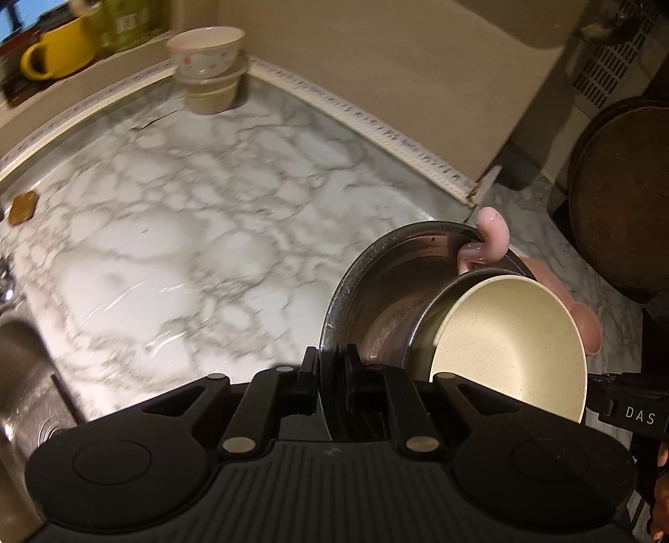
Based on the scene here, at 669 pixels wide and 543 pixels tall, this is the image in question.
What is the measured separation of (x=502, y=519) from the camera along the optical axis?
34 mm

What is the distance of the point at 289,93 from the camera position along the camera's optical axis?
1.319 ft

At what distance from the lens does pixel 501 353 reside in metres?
0.161

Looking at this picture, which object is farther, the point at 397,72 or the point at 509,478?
the point at 397,72

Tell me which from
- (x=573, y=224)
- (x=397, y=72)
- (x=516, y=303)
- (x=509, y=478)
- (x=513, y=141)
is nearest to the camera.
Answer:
(x=509, y=478)

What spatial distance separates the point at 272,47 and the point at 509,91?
1.121 ft

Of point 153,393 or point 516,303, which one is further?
point 153,393

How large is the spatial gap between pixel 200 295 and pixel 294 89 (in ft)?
1.068

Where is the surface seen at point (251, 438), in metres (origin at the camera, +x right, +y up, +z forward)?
(-0.018, -0.035, 0.061)

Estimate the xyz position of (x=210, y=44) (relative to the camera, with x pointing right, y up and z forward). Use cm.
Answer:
(-17.5, 33.7, 33.3)

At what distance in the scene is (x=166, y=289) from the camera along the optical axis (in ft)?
0.913

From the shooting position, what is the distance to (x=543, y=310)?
5.97 inches

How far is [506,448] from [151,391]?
27.3 centimetres

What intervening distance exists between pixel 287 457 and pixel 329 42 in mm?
432

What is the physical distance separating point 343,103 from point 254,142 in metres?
0.137

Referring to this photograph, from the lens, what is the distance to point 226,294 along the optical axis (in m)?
0.290

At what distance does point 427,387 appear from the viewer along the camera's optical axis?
9.4cm

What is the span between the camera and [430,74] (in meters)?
0.280

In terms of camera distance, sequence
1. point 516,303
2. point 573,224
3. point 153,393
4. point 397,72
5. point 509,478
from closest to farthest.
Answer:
1. point 509,478
2. point 516,303
3. point 153,393
4. point 397,72
5. point 573,224

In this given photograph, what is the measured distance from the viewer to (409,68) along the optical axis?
289 mm

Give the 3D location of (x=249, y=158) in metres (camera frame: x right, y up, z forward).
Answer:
(-0.109, 0.160, 0.388)

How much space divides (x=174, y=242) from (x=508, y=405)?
327 mm

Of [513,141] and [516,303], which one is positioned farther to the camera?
[513,141]
